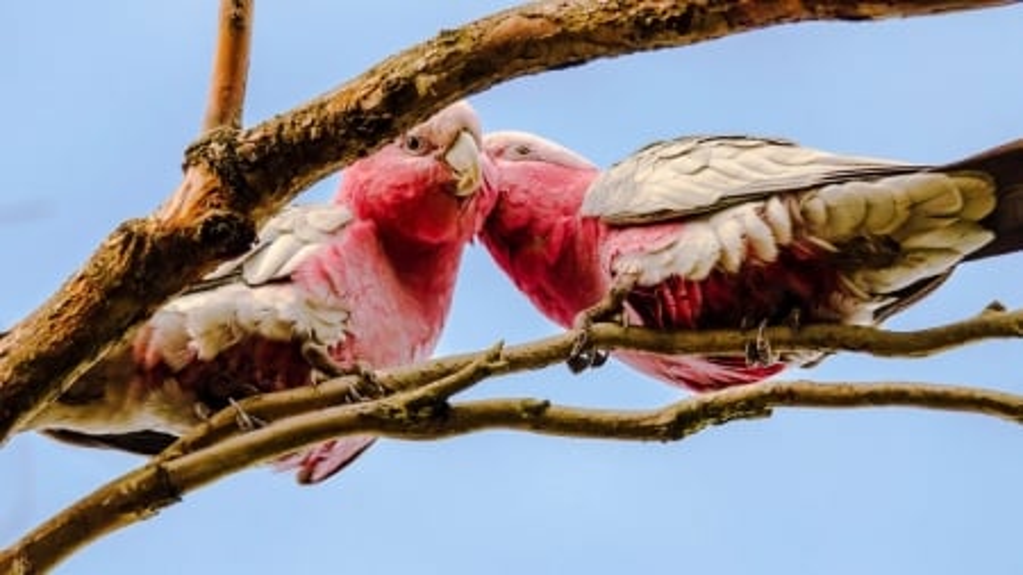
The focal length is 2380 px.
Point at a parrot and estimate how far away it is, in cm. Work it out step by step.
Position in the image: (298, 301)
Edges: (71, 442), (489, 169)
Size in pixels = √((489 - 71)² + (442 - 169)²) = 499 px
Physical size ≈ 26.0 cm
Depth = focal length · physical size / size in pixels = 2380 · 26.0 / 499 = 124.0 cm
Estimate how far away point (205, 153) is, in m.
0.972
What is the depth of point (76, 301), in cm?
96.1
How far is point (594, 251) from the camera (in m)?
1.274
